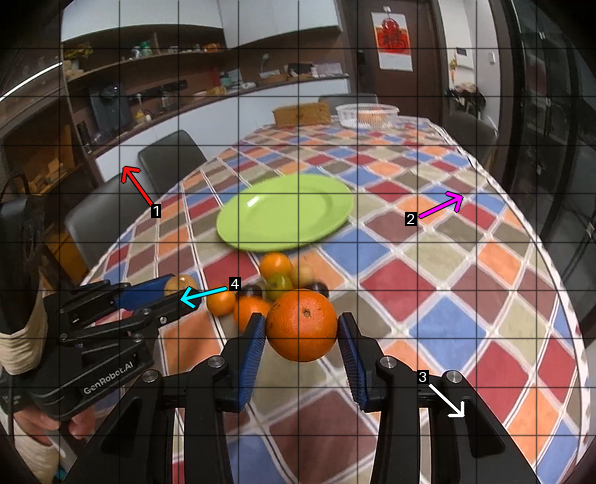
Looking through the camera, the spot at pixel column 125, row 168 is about 0.803 m away.
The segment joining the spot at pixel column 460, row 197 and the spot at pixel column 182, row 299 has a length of 0.448 m.
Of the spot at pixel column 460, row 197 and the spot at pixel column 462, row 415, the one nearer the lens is the spot at pixel column 462, row 415.
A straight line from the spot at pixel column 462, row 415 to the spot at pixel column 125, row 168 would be 1.266 m long.
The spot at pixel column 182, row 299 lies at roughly 0.142 m from the camera.
